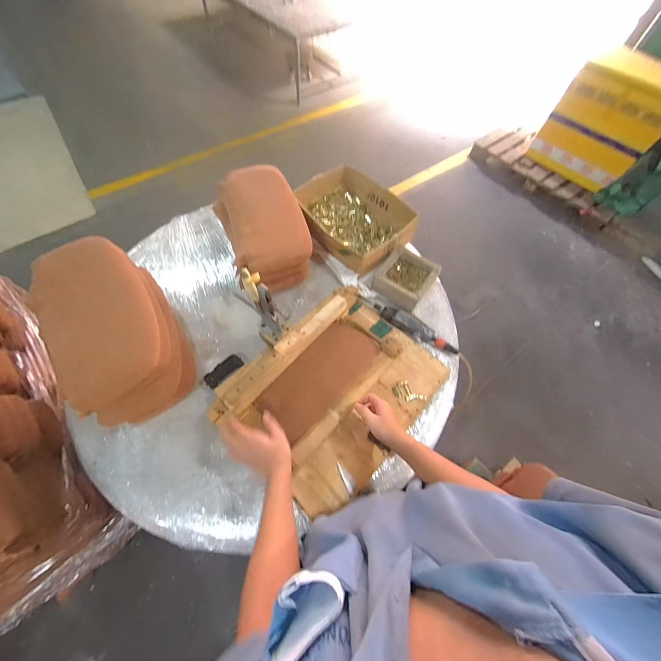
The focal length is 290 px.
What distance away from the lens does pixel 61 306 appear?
63.4 centimetres

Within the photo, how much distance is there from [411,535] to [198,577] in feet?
5.04

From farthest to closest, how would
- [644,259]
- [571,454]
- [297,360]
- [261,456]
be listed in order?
[644,259] > [571,454] > [297,360] > [261,456]

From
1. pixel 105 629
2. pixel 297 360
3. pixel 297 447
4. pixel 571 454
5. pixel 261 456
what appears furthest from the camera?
pixel 571 454

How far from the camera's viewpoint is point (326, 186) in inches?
45.16

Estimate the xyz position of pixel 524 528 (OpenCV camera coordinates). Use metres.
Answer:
(0.167, 0.170, 0.251)

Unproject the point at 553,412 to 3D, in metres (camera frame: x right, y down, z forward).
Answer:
(1.197, 0.442, 1.566)

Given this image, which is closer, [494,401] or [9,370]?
[9,370]

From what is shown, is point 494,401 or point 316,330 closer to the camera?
point 316,330

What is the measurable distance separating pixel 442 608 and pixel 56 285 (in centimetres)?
87.0

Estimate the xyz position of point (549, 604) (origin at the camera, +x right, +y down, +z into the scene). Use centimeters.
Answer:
(12.6, 15.8, 16.8)

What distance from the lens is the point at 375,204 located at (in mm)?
1111

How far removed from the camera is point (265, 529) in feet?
1.57

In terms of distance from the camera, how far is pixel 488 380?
5.614 ft

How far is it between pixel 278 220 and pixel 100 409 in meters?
0.67

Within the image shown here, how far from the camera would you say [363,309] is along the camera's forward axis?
34.13 inches

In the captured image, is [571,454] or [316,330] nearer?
[316,330]

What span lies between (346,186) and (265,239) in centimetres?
50.5

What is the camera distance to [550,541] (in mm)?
227

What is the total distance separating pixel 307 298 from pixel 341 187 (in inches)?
20.78

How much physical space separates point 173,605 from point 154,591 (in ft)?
0.35

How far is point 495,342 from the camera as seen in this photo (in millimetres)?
1786

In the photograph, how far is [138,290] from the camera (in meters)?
0.70
